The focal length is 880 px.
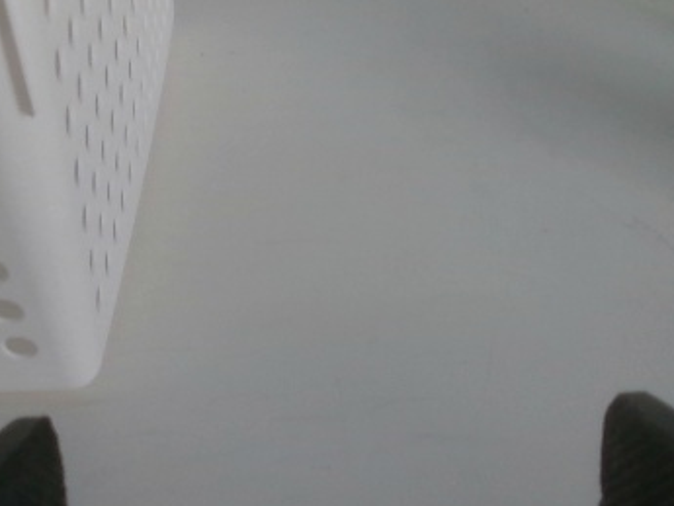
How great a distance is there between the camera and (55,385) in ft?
0.91

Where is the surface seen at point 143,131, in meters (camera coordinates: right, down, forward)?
(-0.075, -0.047, 0.342)

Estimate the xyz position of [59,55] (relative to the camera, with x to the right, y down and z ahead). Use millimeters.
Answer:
(-68, -49, 216)

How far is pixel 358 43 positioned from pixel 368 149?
88mm

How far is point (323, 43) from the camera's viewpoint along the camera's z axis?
0.43 metres

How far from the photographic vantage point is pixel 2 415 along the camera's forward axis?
0.27m

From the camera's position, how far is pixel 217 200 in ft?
1.11

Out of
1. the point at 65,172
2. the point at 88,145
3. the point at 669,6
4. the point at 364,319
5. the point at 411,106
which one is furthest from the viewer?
the point at 669,6

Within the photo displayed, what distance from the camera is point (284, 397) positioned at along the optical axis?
0.27 metres

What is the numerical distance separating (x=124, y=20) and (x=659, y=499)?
0.787ft

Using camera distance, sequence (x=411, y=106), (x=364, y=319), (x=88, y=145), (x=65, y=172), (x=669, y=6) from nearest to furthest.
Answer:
(x=65, y=172) → (x=88, y=145) → (x=364, y=319) → (x=411, y=106) → (x=669, y=6)

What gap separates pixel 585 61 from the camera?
41.1 centimetres

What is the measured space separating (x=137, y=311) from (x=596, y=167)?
18.6 cm

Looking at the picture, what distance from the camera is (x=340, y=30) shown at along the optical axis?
0.44 m

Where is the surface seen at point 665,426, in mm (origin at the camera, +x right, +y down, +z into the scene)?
(38, 20, 106)

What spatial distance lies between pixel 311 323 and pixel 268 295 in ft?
0.06

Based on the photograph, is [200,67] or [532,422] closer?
[532,422]

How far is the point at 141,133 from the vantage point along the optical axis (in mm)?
336

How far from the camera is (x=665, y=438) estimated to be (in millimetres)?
102

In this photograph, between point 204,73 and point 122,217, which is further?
point 204,73

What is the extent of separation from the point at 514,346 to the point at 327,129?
13.6 cm

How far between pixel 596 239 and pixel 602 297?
3.0 centimetres

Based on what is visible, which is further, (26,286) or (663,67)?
(663,67)
